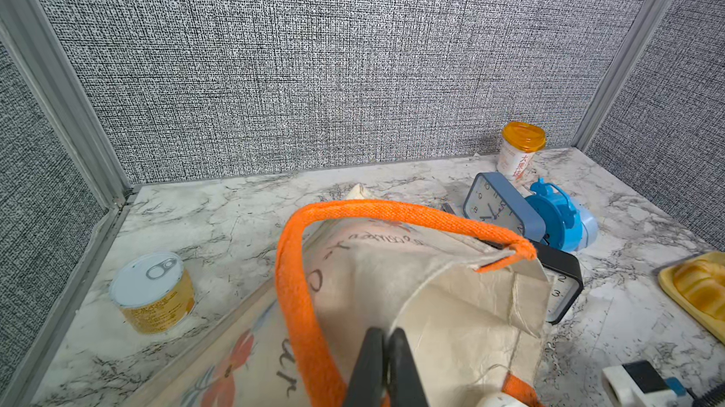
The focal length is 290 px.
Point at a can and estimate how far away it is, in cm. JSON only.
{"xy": [150, 290], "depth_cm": 34.0}
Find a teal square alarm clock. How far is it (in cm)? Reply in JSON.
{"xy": [495, 204], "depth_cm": 49.1}
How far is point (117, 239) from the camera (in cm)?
45.5
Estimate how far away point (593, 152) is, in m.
0.857
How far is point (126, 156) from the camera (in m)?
0.547
